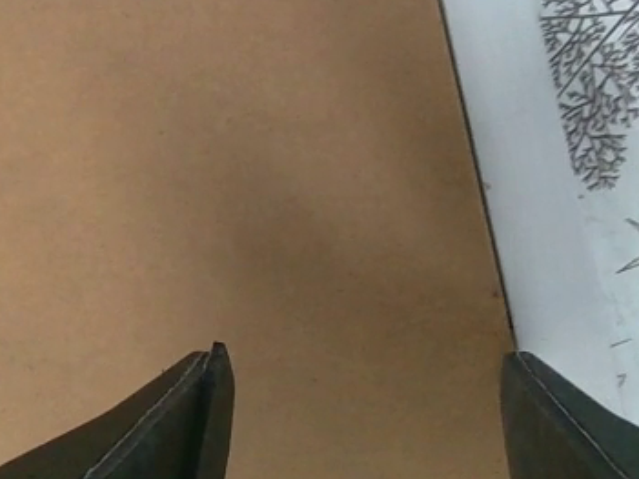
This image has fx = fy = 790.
Prompt: Estimate depth: the spot at pixel <394, 46>. Answer in metres. Round it. Digits only.
Response: 0.17

Prompt: How far is the spot at pixel <155, 328> away from the spot at pixel <592, 255>? Answer in metres. Round it. Digits only.
Response: 0.10

Prompt: How far is the spot at pixel <374, 396> away from the spot at pixel <295, 172>? Answer in metres. Round it. Digits only.
Response: 0.05

Prompt: Give me the range from the camera to the spot at pixel <303, 264>. Answer in metres. Round it. Digits only.
Response: 0.17

Prompt: Checking: how far is the spot at pixel <308, 201> from my camera right now? Answer in metres. Round it. Digits only.
Response: 0.17

